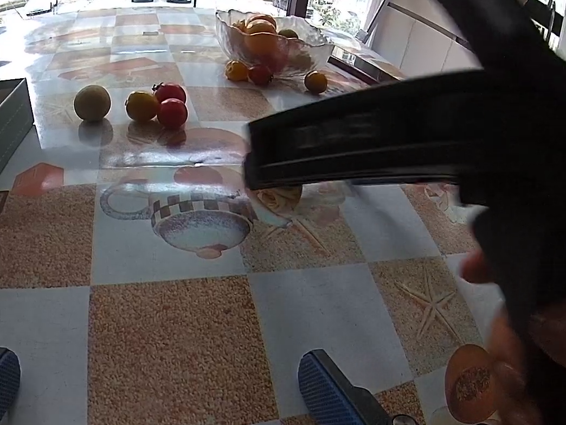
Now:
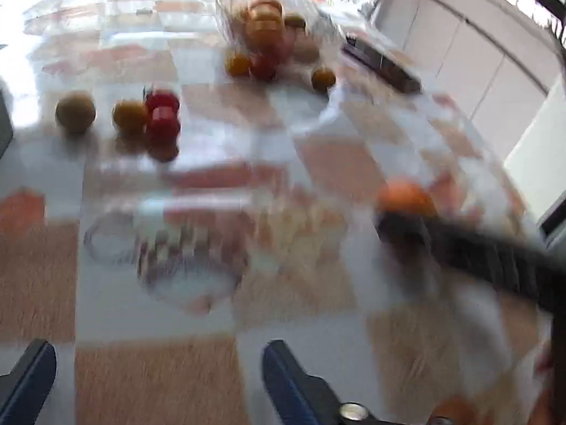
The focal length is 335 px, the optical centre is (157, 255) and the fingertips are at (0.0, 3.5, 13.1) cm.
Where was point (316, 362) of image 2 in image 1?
[329, 302]
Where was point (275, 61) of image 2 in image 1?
[272, 68]
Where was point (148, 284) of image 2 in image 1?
[161, 235]
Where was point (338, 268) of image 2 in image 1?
[339, 224]
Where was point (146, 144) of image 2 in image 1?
[156, 130]
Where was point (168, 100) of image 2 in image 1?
[176, 92]
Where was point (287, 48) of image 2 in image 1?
[282, 56]
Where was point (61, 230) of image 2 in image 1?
[79, 194]
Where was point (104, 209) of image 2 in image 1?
[120, 177]
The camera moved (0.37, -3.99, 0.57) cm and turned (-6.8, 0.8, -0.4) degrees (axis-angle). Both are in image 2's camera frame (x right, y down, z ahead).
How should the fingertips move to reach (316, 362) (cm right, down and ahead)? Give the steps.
Match in image 1: (329, 302)
Lens distortion: too large to triangulate
Estimated depth ≈ 12.5 cm
Right of the camera ≈ 6.7 cm
Down from the camera ≈ 4.5 cm
Offset = (right, down, depth) − fingertips = (6.7, 4.5, 12.5) − (0.0, 3.5, 13.1) = (6.7, 1.0, -0.6) cm
Between the fingers? no
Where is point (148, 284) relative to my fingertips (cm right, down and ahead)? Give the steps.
Match in image 1: (161, 235)
Lens distortion: small
Corrected for the turn = (161, 235) rotated by (6.8, -0.8, 0.4) degrees = (157, 195)
Shift in y = 195 − 284 = -89 px
Pixels from centre = 195 − 255 = -60 px
Depth = (focal length × move down − pixels from centre × move ahead) ÷ shift = (335 × (-3.99) − (-60) × 0.57) ÷ (-89) = (-1336.65 − (-34.2)) ÷ (-89) = -1302.45 ÷ (-89) = 14.6 cm
Right of the camera = (x − centre x) × depth ÷ focal length = (148 − 157) × 14.6 ÷ 335 = -0.4 cm
Down from the camera = (y − centre y) × depth ÷ focal length = (284 − 255) × 14.6 ÷ 335 = 1.3 cm
Offset = (right, down, depth) − fingertips = (-0.4, 1.3, 14.6) − (0.0, 3.5, 13.1) = (-0.4, -2.2, 1.5) cm
Between the fingers? no
